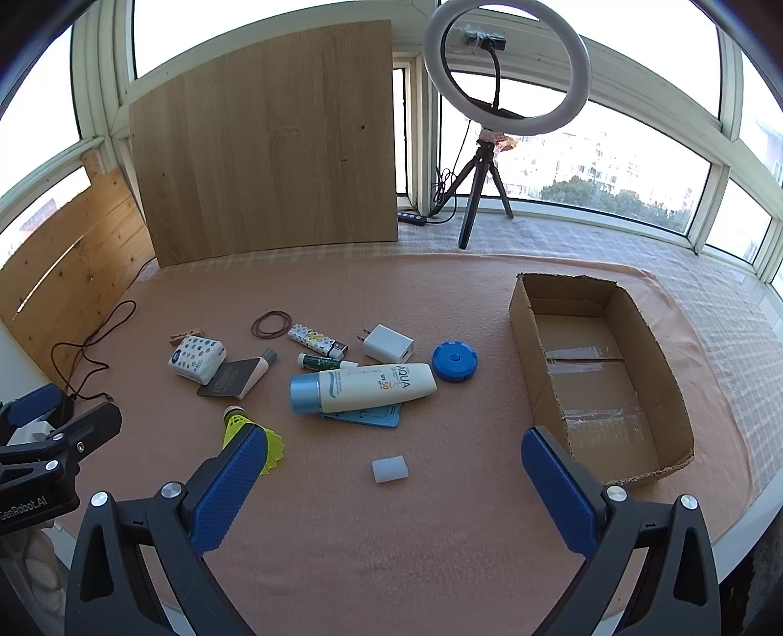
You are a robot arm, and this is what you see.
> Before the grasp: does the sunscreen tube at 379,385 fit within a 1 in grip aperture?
No
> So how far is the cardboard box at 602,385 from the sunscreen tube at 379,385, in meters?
0.264 m
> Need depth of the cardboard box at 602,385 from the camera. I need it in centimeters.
I'd say 29.7 cm.
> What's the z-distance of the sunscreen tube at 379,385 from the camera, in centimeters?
I'd estimate 28.5 cm.
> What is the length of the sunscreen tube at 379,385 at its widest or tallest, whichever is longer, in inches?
Looks like 5.6 in.
